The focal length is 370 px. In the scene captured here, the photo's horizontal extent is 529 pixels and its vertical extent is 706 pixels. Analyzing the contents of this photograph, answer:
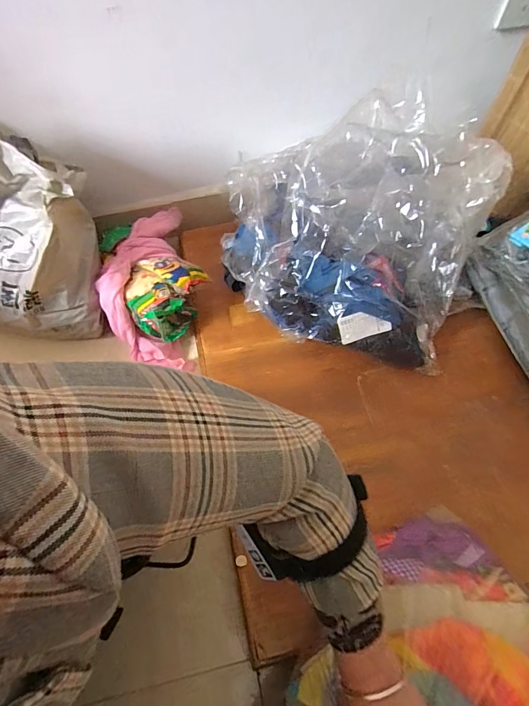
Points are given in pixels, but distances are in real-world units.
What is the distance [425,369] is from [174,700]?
594 mm

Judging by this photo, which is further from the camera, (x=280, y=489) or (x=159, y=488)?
(x=280, y=489)

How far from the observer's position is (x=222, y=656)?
503 mm

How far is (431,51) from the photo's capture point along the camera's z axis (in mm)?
660

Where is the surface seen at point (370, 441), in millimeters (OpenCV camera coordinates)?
(170, 142, 599)

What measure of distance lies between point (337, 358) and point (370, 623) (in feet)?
1.396

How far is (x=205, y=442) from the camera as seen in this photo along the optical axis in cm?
21.1

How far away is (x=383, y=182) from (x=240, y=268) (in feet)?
0.853

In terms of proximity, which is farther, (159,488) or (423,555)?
(423,555)

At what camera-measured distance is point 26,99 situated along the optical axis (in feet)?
2.029

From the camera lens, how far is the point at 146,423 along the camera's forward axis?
0.190 metres

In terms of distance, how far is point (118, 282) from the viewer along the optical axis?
2.128 feet

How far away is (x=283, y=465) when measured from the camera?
254mm

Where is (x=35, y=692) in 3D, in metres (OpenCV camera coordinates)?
(-0.095, 0.141, 0.155)

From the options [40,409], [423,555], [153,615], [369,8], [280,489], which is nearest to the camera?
[40,409]

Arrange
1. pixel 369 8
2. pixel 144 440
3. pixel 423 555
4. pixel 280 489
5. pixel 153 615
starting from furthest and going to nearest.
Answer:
pixel 369 8 > pixel 153 615 > pixel 423 555 > pixel 280 489 > pixel 144 440

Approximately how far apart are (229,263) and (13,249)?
0.338 meters

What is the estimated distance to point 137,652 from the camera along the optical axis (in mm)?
514

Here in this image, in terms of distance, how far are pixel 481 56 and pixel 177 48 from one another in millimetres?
525

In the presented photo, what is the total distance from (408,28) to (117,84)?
1.651 feet

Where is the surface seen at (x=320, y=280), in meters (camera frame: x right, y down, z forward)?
(0.088, -0.113, 0.586)

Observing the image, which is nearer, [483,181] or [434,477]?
[483,181]

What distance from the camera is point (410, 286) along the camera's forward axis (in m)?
0.574
